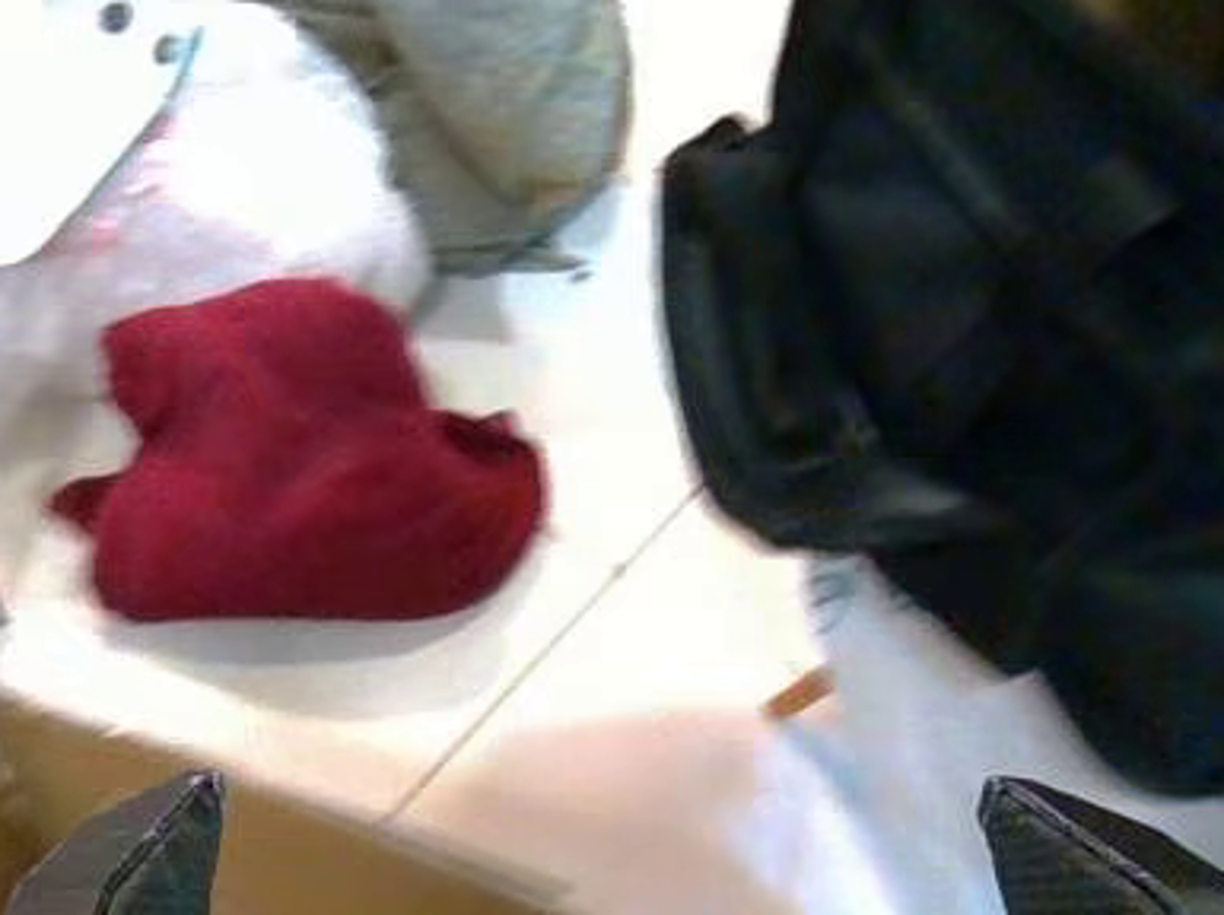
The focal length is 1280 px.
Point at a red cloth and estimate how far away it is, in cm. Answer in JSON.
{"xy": [297, 484], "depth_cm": 94.5}
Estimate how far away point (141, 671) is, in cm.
99.0
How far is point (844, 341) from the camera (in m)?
0.587
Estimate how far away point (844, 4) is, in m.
0.575
